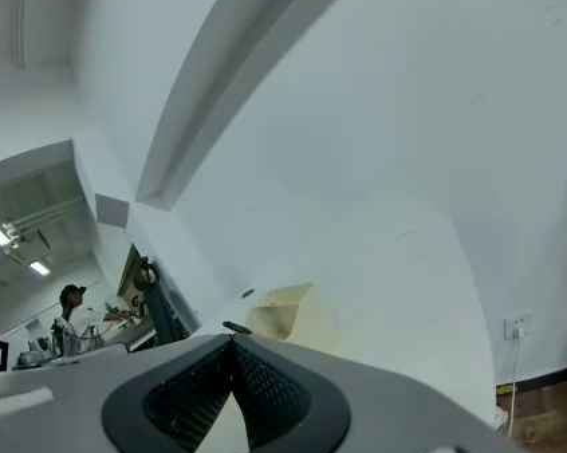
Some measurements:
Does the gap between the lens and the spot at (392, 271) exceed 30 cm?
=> Yep
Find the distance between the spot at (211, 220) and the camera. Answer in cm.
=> Maybe 87.8 cm.
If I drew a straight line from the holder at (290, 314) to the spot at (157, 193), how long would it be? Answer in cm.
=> Just about 109.4 cm.
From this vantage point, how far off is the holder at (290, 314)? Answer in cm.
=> Around 29.1 cm.
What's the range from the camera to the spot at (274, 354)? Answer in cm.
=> Depth: 8.2 cm.
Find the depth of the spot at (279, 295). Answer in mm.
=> About 344 mm.
